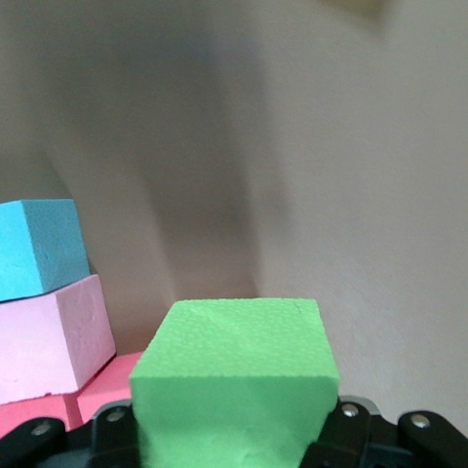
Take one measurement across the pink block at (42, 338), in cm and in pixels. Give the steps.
Real span ≈ 6.2 cm
Edge pixels: (32, 298), (56, 394)
Span in the image = √((56 − 32)² + (394 − 298)²) = 99 px
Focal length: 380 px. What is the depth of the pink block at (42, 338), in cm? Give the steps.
Distance = focal length × real span ÷ span in the image = 380 × 6.2 ÷ 99 = 23.8 cm
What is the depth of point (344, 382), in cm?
29.2
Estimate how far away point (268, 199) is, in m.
0.280
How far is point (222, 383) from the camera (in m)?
0.104
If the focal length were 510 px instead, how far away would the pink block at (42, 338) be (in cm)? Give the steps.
Distance = focal length × real span ÷ span in the image = 510 × 6.2 ÷ 99 = 31.9 cm
